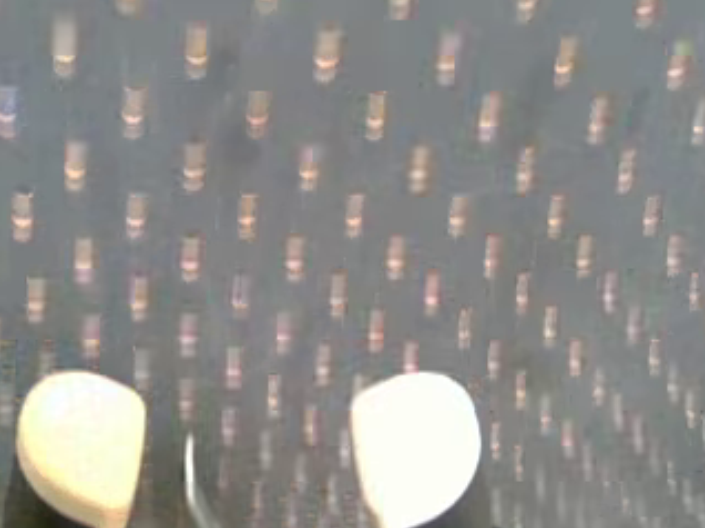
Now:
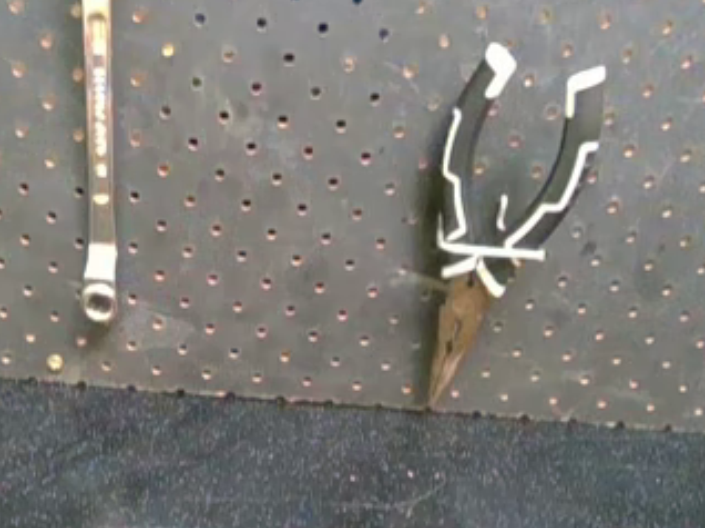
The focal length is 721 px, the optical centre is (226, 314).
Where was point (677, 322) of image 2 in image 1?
out of view
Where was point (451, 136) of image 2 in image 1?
hidden
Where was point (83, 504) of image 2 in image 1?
out of view
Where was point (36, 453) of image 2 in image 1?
out of view
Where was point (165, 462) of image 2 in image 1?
out of view
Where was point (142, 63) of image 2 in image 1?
out of view
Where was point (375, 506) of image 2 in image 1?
out of view
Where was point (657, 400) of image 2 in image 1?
out of view
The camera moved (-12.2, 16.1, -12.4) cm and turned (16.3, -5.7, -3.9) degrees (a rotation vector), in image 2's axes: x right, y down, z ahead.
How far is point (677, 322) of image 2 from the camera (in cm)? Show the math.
In image 1: out of view, so can't triangulate
Depth ≈ 35.2 cm
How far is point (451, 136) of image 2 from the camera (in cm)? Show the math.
In image 1: hidden, so can't triangulate
Depth ≈ 30.7 cm
